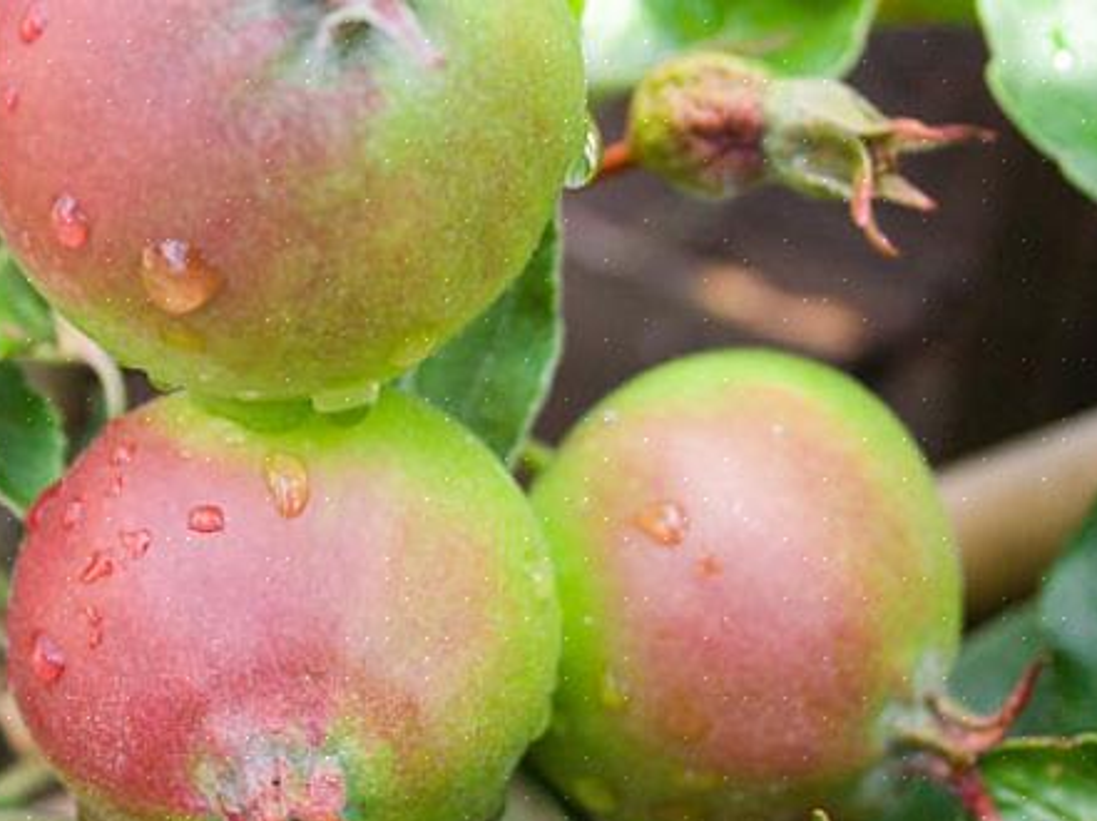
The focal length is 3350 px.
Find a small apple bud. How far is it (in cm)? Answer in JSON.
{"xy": [779, 138], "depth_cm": 25.8}
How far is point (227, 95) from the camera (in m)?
0.211
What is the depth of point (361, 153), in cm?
21.3
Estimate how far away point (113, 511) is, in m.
0.235
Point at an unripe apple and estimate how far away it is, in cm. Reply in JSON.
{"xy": [287, 643], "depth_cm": 22.8}
